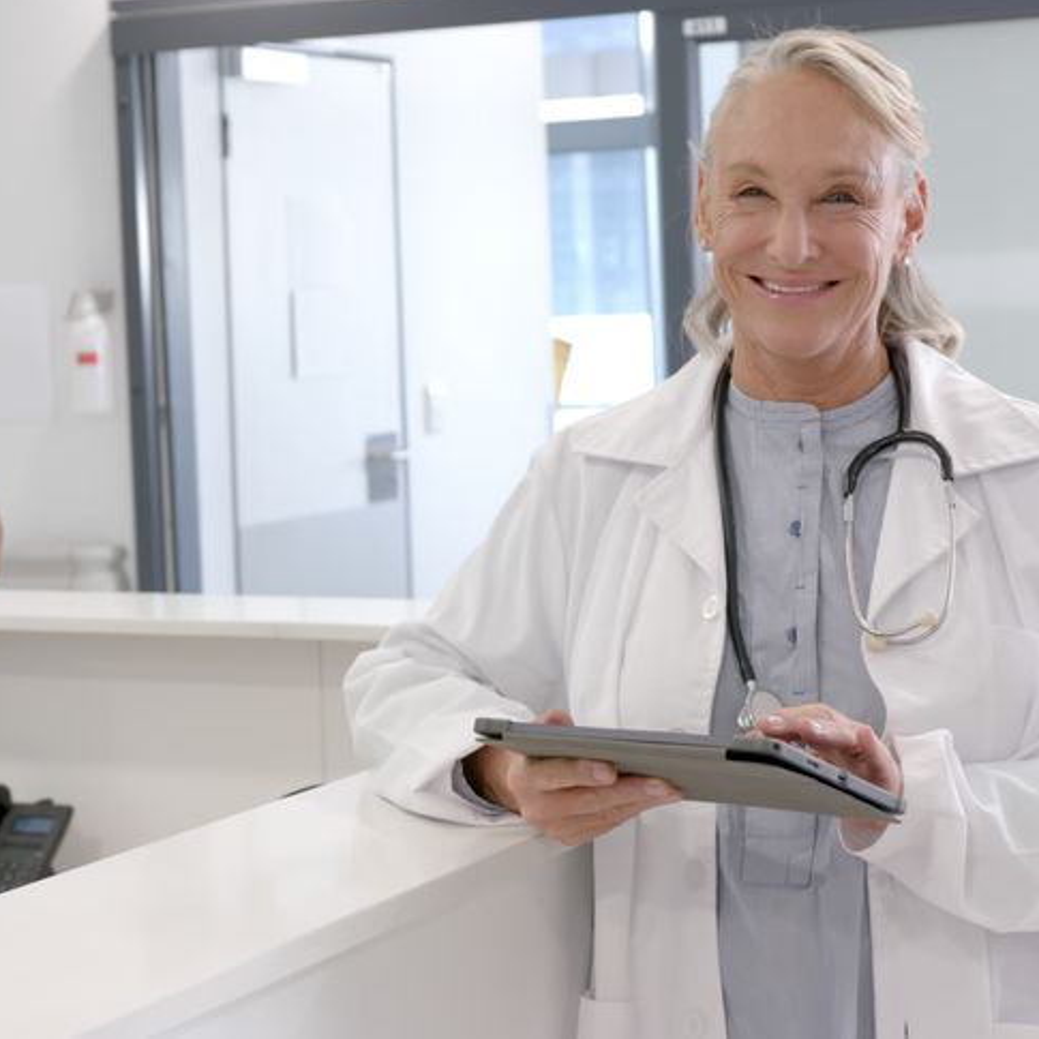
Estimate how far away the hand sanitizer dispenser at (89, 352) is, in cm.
505.9
